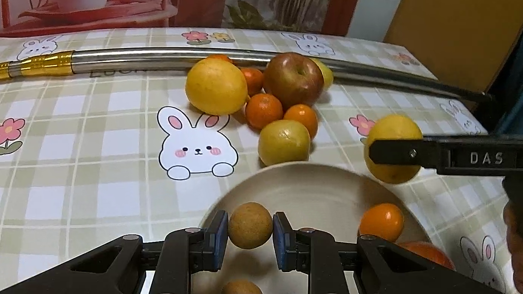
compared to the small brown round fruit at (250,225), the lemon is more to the right in this shot.
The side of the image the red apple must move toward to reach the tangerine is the right.
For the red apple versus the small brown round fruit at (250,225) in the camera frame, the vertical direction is up.
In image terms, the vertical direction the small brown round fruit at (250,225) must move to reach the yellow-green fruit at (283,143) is up.
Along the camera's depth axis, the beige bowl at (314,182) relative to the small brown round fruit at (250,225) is farther.
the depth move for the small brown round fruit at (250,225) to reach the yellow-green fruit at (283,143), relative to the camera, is farther
